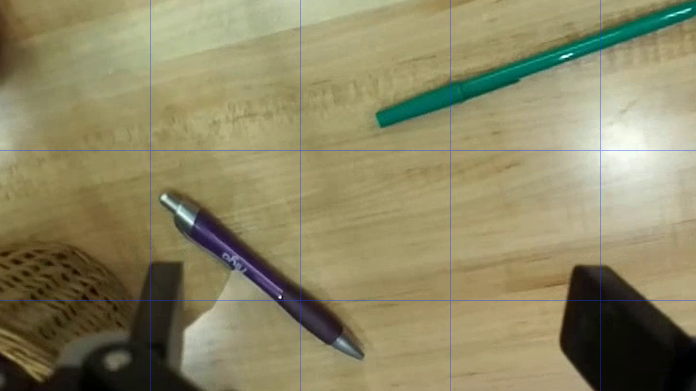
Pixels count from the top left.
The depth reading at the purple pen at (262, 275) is 35.6 cm.
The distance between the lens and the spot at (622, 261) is 36.6 cm.
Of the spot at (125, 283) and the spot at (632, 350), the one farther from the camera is the spot at (125, 283).
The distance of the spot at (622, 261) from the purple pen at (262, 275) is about 17.7 cm.
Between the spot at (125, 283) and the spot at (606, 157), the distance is 25.0 cm.
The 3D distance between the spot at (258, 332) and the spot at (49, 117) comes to 15.8 cm.
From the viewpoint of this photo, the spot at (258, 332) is 37.9 cm away.
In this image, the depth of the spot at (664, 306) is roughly 37.5 cm.
